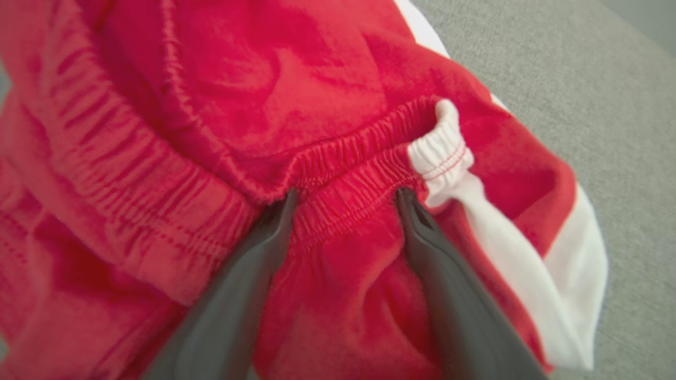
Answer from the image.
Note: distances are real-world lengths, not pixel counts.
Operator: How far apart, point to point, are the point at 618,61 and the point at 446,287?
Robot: Approximately 5.3 in.
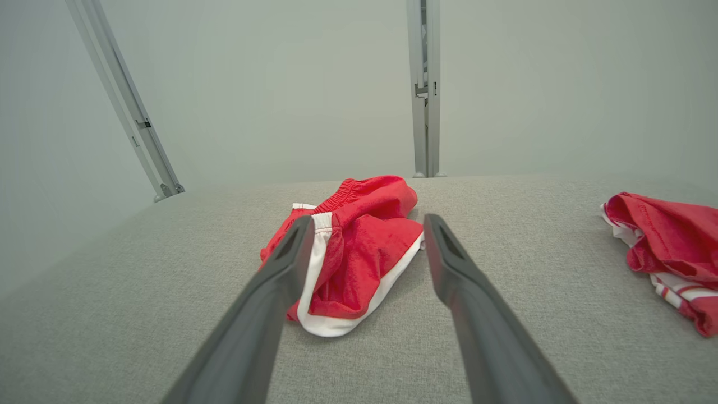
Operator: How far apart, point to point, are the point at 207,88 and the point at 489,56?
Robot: Approximately 34.4 in.
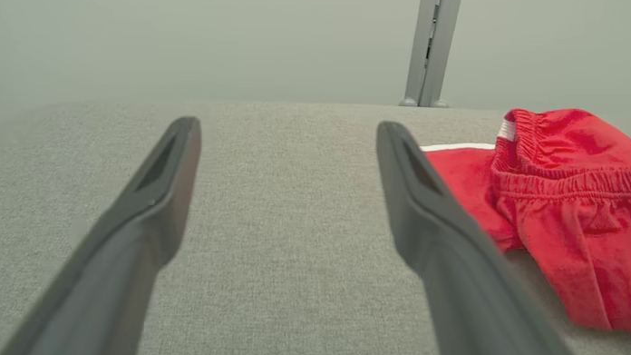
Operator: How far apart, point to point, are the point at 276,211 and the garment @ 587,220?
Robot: Approximately 8.2 in.
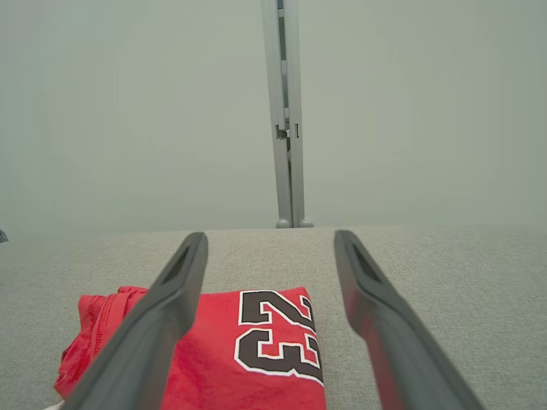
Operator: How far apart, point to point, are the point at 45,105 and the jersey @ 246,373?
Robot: Approximately 39.2 in.
